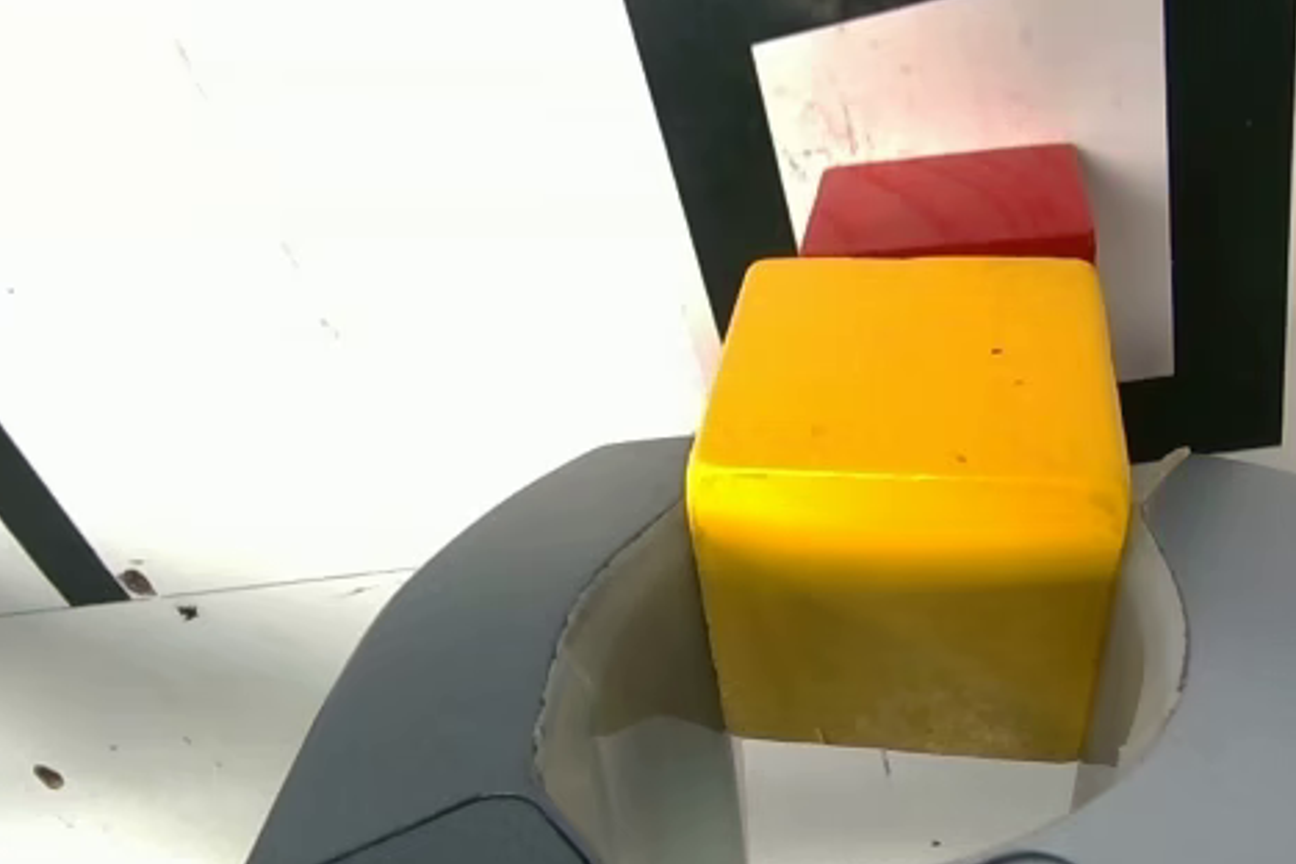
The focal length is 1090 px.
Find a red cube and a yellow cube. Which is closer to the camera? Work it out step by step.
Red cube: at (945, 200), depth ~ 16.0 cm
Yellow cube: at (912, 497), depth ~ 9.6 cm
Compare the depths: 9.6 < 16.0
Closer to the camera: yellow cube
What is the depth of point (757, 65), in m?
0.172
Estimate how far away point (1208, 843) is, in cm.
6.3
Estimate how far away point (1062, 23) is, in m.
0.161
